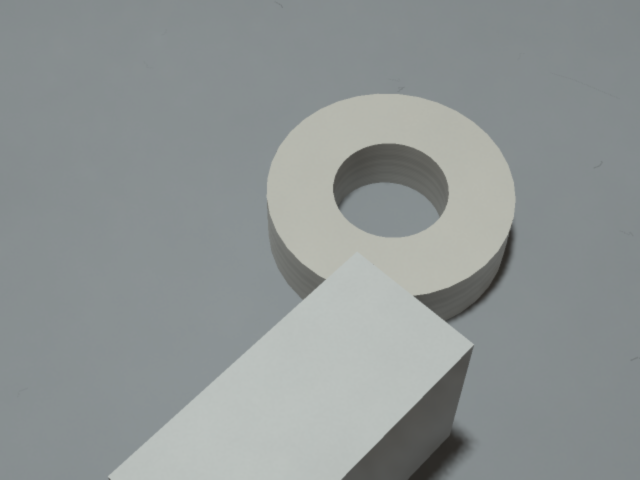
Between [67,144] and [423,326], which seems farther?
[67,144]

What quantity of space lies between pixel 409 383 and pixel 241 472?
1.62 inches

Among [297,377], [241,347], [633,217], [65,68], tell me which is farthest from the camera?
[65,68]

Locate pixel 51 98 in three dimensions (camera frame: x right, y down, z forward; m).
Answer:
(-0.084, -0.044, 0.355)

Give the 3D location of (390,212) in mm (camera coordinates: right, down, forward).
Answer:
(21, -8, 333)

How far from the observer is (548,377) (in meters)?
0.30

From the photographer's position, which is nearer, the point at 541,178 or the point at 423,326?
the point at 423,326

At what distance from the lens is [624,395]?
0.30 m

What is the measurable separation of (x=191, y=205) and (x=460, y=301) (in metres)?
0.08

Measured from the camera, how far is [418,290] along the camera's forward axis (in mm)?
297

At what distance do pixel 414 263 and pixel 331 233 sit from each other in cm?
2.4

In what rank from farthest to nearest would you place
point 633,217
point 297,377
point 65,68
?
point 65,68, point 633,217, point 297,377

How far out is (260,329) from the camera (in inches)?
12.28

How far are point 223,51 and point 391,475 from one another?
15.8 cm

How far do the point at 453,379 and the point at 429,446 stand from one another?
3.3 centimetres

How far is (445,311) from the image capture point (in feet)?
1.01

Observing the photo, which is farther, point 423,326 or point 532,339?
point 532,339

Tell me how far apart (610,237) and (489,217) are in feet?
0.14

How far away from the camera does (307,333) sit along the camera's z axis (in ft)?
0.83

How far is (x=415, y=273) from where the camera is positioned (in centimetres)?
30.0

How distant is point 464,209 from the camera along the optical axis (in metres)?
0.31

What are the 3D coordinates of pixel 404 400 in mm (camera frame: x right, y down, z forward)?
(18, 35, 246)

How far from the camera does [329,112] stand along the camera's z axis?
32.9 centimetres
